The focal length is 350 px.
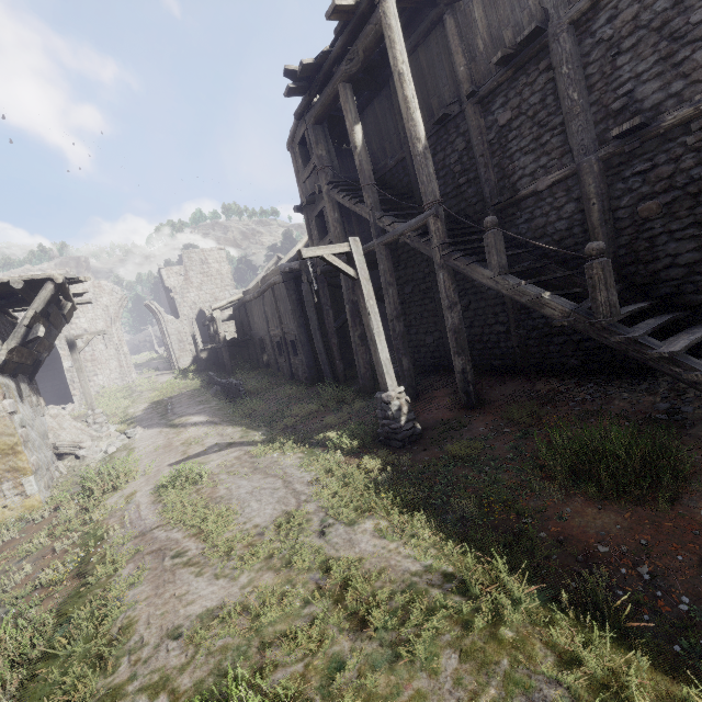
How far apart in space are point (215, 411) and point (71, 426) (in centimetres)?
543

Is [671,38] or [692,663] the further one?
[671,38]

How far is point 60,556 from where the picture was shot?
22.4ft

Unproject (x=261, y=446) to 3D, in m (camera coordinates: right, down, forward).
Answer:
(-2.46, 2.64, 9.66)

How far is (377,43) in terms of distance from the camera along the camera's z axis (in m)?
9.13

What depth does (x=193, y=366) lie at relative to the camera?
3086 cm

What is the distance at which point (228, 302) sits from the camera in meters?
24.7

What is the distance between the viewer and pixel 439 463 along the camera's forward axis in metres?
6.52

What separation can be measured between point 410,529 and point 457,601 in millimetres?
1325

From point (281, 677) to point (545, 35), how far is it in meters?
11.9

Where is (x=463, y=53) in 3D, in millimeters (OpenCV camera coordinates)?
(2980, -7894, 9305)

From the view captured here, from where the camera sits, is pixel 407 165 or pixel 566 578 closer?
pixel 566 578

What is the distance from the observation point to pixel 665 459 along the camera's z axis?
4988 millimetres

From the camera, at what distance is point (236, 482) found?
7957 millimetres

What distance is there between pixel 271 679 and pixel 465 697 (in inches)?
70.1

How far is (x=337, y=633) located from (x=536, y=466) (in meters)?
3.77

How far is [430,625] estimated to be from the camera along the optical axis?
339 cm

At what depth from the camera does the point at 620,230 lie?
24.1 ft

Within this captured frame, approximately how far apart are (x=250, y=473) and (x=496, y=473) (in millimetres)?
5391

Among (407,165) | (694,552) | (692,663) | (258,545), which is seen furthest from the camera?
(407,165)

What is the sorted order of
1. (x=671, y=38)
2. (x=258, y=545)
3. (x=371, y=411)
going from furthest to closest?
(x=371, y=411), (x=671, y=38), (x=258, y=545)

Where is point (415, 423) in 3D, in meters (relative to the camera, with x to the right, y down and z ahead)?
(1.50, 1.70, 8.19)

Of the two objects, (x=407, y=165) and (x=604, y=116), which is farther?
(x=407, y=165)
